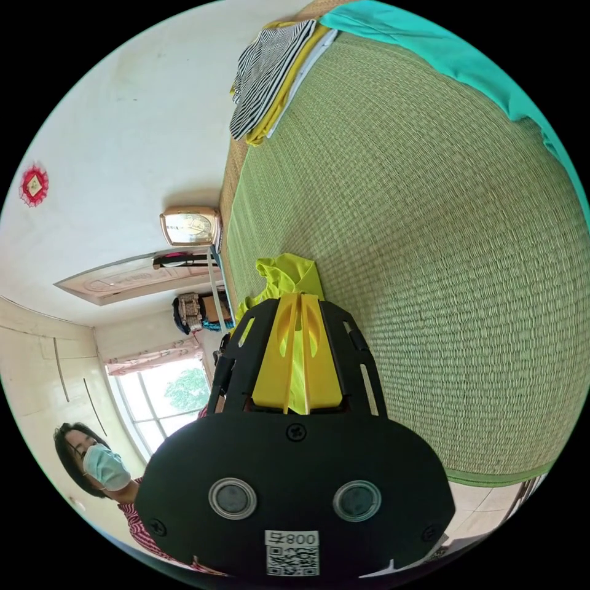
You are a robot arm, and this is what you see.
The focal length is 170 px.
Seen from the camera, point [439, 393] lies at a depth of 11.1 cm.
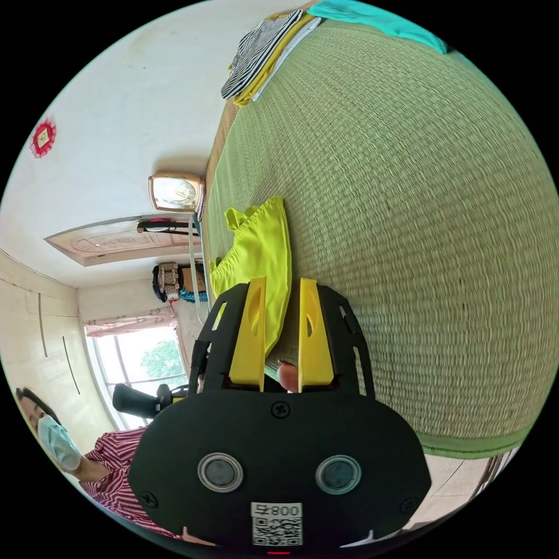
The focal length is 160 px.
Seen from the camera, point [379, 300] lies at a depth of 11.0 cm.
